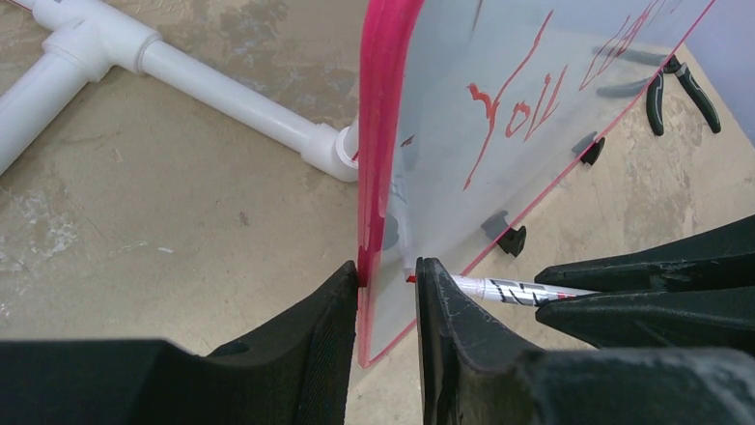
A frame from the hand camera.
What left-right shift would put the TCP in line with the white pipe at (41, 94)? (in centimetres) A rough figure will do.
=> 22 centimeters to the left.
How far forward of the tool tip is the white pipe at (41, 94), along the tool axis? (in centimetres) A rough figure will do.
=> About 14 centimeters.
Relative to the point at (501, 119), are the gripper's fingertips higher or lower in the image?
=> Lower.
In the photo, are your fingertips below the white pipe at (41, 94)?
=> Yes.
